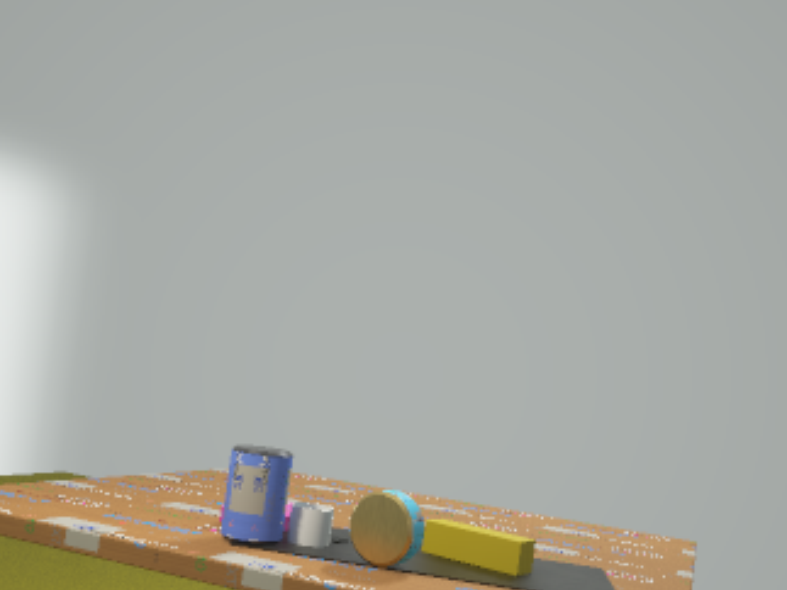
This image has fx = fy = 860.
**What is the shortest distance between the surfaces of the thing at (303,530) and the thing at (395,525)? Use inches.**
2 inches

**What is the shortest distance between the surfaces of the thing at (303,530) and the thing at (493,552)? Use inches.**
5 inches

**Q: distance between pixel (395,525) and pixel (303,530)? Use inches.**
5 inches

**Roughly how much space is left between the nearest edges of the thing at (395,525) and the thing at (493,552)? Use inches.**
4 inches

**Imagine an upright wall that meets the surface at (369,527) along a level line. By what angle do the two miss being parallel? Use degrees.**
0°

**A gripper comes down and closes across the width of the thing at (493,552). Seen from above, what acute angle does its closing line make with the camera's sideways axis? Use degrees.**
53°

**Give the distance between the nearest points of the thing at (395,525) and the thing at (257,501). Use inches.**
3 inches

